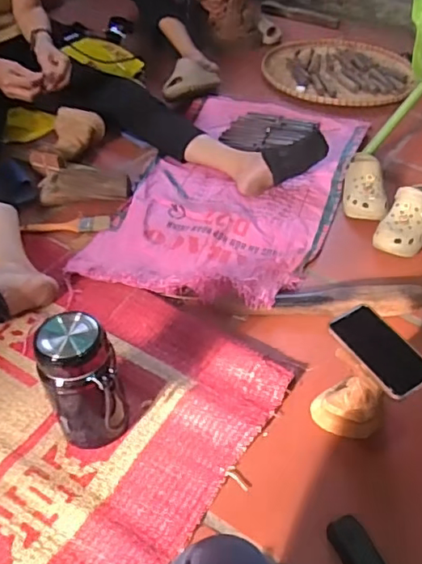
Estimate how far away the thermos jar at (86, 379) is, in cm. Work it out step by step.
Edges: (55, 314), (111, 443)
True span ≈ 19.4 cm
Span in the image = √((111 - 55)² + (443 - 314)²) = 141 px
Focal length ≈ 530 px
Distance from the camera = focal length × true span / span in the image = 530 × 19.4 / 141 = 72.9 cm
